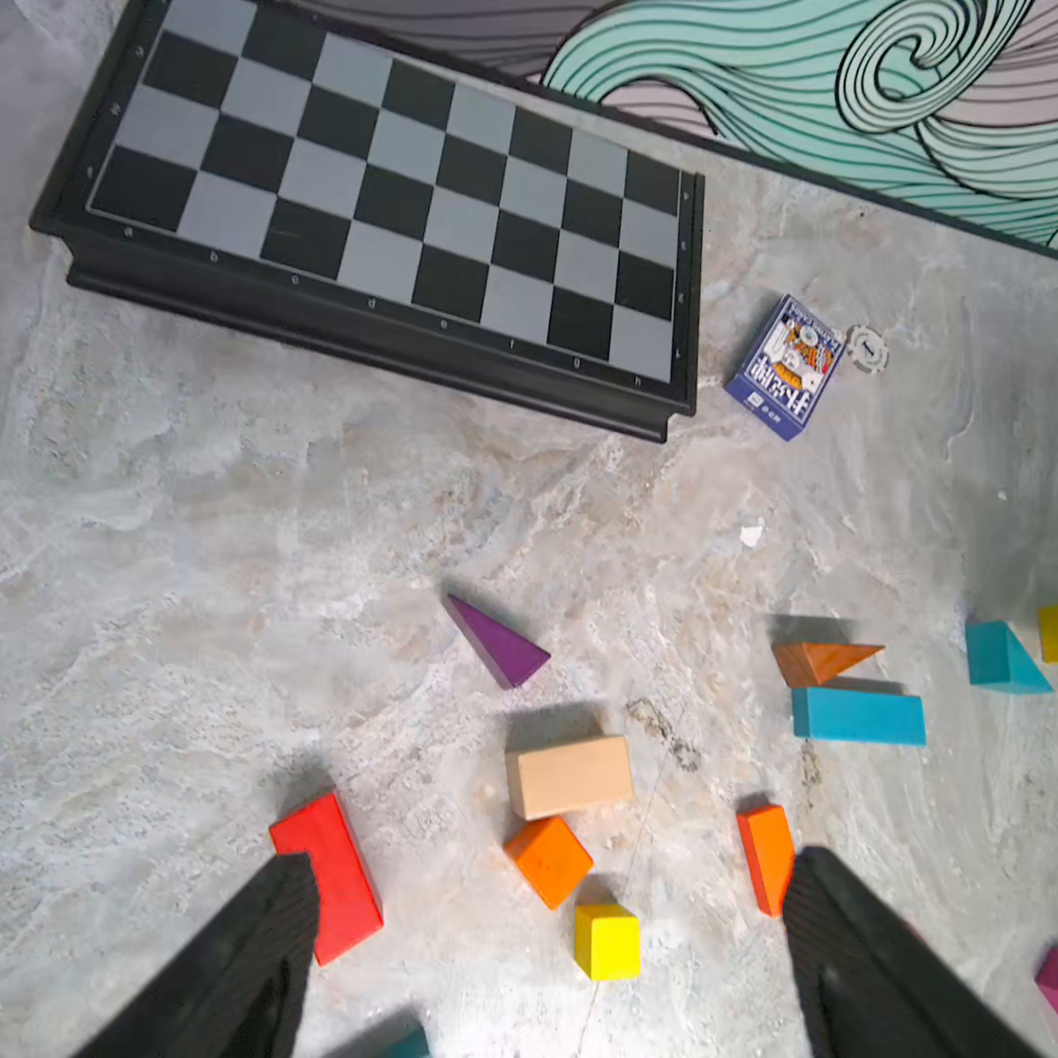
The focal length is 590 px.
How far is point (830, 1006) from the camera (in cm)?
8.1
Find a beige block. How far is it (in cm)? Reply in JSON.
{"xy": [567, 777], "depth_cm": 29.7}
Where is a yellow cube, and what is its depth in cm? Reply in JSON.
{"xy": [607, 931], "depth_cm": 28.7}
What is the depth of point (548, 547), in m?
0.356
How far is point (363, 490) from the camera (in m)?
0.334
